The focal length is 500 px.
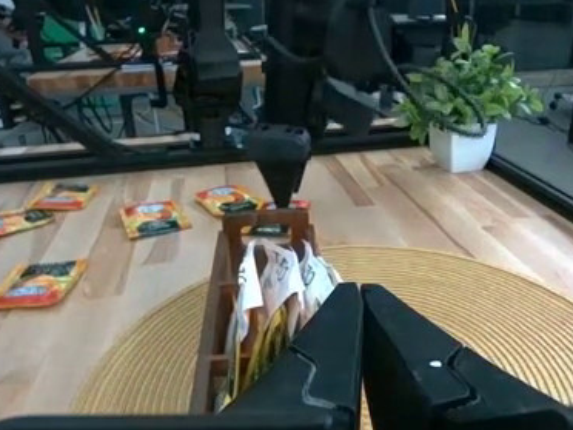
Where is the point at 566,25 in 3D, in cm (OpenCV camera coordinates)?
(244.3, -165.8, 423.4)

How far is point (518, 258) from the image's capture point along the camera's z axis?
44.7 cm

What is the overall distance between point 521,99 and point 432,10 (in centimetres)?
442.8

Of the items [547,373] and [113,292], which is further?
[113,292]

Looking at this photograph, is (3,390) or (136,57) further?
(136,57)

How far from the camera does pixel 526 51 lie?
14.553 ft

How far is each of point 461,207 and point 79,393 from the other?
420mm

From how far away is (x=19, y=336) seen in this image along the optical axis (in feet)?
1.270

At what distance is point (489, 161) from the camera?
2.166 ft

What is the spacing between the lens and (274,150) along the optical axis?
44.9 centimetres

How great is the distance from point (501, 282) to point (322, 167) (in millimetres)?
345

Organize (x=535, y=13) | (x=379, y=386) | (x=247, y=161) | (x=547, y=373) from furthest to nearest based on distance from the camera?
(x=535, y=13), (x=247, y=161), (x=547, y=373), (x=379, y=386)

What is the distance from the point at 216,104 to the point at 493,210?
38.9cm

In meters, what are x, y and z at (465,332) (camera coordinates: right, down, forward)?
(0.130, 0.085, 0.353)

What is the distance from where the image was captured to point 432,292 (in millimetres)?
405

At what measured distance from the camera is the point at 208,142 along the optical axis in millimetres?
738

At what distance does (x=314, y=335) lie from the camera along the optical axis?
0.259ft

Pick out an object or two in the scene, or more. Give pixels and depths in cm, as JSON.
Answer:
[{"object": "small potted plant", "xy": [462, 90], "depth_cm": 60.4}]
